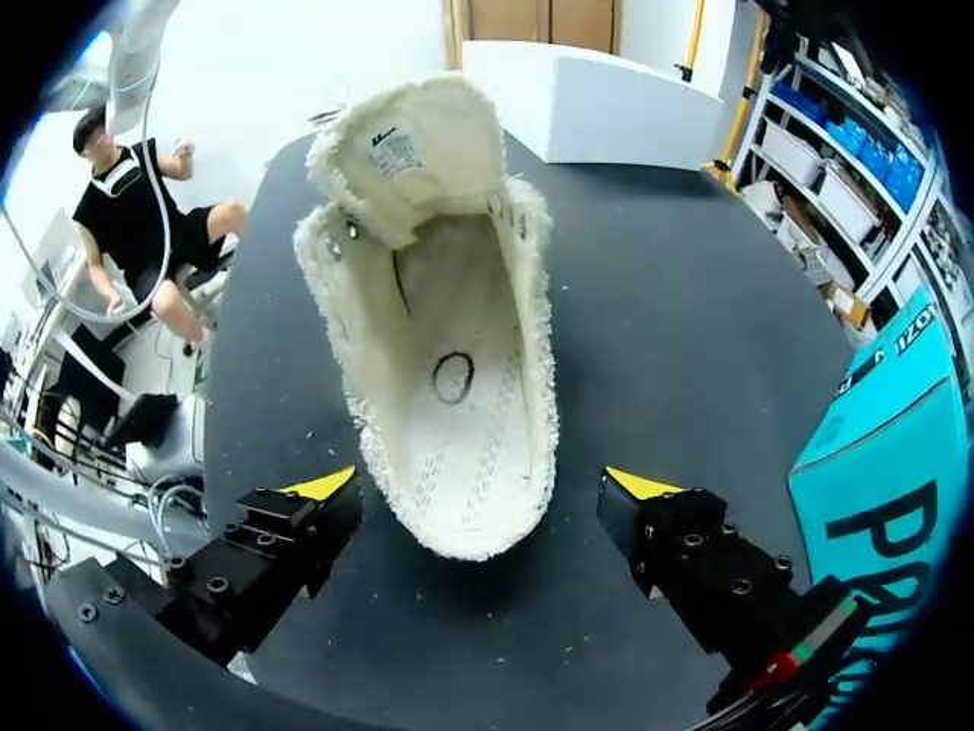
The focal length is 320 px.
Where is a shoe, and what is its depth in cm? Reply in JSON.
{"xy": [434, 337], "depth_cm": 18.6}
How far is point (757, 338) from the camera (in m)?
0.199
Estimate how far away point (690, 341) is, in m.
0.197
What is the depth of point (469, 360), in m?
0.179
